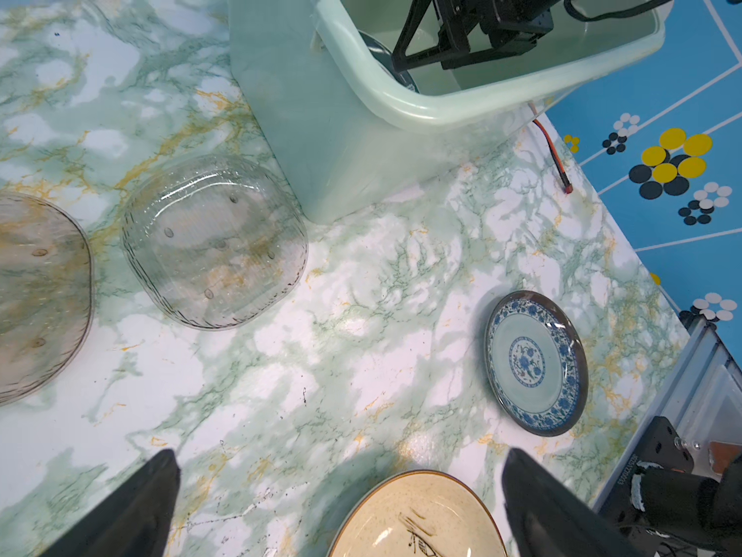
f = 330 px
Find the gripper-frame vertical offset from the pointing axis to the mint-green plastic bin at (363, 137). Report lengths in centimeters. Up by 7 cm.
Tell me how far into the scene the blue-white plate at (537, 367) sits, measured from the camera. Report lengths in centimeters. About 40 cm.
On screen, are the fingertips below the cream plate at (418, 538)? No.
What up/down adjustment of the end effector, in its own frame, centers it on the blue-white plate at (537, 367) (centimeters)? Down by 18 cm.
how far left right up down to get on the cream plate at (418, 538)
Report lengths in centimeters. Right by 8 cm, down by 24 cm.
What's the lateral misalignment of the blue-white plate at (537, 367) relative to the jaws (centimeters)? Right by 24 cm.
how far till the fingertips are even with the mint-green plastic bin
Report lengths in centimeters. About 17 cm.
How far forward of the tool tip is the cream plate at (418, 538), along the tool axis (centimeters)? About 10 cm.
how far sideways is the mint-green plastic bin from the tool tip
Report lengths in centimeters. Right by 2 cm.
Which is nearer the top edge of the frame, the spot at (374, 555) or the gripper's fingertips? The gripper's fingertips.
